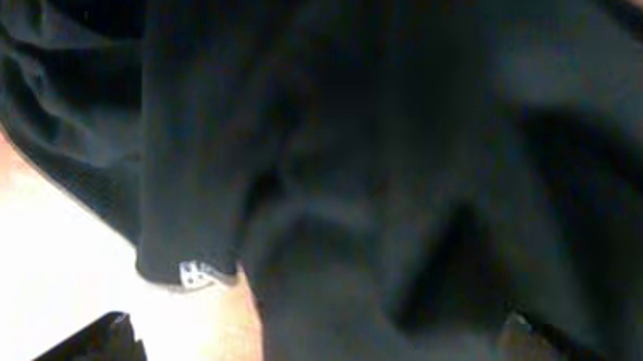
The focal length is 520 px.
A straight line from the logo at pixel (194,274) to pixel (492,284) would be 10.5 cm long.
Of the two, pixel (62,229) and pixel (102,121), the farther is pixel (62,229).
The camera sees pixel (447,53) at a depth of 15.1 cm.
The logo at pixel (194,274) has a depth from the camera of 19.5 cm.
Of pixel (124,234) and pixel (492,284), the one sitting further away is pixel (124,234).
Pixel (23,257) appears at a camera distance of 31.2 cm.
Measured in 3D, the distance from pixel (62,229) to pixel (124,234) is 5.4 cm.
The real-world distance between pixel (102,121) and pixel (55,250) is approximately 12.9 cm.
